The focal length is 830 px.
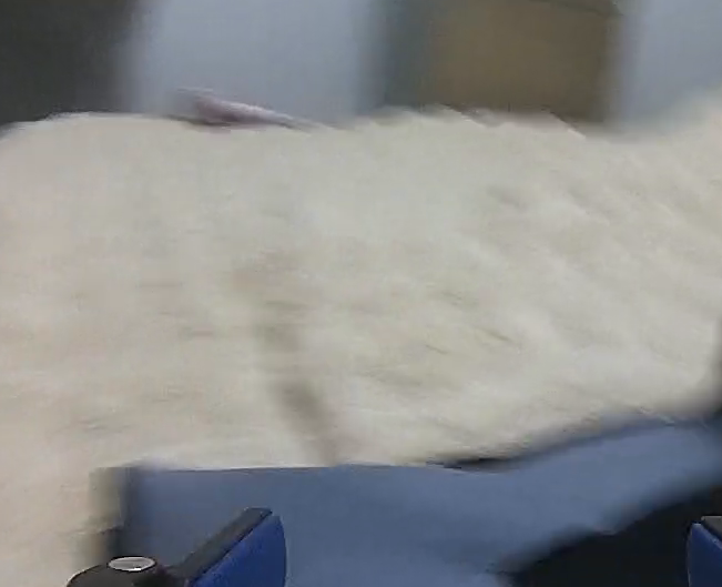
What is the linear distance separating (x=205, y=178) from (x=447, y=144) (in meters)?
0.258

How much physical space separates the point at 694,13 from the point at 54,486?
6.992 feet

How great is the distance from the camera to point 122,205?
626mm

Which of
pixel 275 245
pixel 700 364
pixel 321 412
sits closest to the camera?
pixel 321 412

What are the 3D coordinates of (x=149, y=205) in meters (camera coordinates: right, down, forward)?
(-0.165, -0.068, 0.632)

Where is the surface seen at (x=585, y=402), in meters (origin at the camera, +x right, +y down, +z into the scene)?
(0.105, 0.051, 0.381)

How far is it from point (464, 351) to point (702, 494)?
0.151 m

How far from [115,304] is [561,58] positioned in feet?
4.110

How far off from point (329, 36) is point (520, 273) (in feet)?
4.533

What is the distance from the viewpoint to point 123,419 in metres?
0.341

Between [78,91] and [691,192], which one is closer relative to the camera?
[691,192]

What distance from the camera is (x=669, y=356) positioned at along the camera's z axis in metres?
0.434

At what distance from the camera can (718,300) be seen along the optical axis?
510 millimetres

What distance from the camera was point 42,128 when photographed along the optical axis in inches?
34.58

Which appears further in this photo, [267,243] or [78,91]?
[78,91]

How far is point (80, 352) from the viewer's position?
391mm

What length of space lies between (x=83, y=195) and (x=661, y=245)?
1.483 ft

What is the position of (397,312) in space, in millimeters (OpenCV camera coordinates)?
(20, 10, 454)

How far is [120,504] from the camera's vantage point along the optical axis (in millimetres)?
259

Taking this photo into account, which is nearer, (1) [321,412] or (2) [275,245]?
(1) [321,412]

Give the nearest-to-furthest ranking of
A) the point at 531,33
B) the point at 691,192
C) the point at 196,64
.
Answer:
1. the point at 691,192
2. the point at 531,33
3. the point at 196,64

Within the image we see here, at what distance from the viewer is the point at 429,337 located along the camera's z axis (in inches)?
16.87

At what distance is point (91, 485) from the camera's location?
29.5 centimetres
